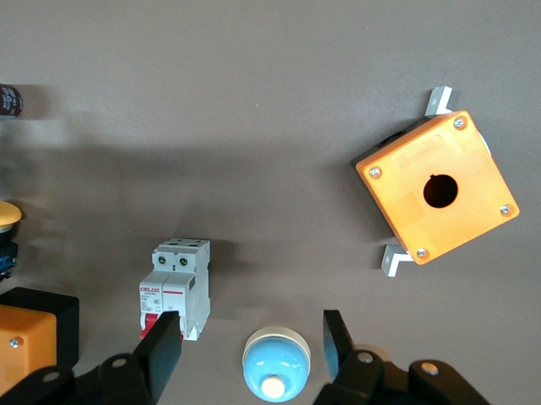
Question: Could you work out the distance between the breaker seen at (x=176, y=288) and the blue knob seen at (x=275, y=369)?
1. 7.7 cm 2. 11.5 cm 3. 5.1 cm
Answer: 2. 11.5 cm

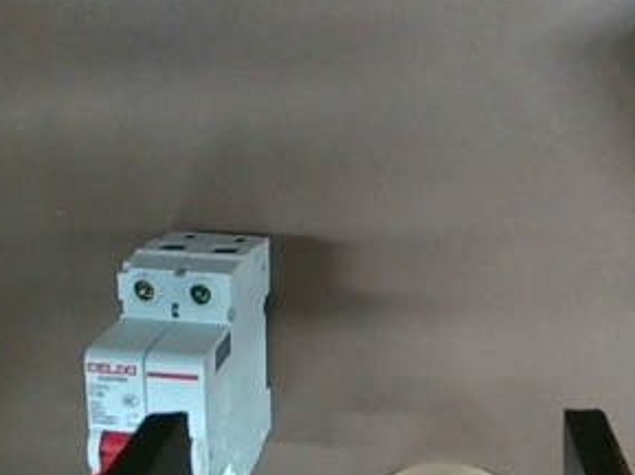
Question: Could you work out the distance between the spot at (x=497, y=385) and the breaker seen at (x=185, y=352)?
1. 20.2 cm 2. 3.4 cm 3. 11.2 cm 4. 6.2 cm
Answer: 3. 11.2 cm

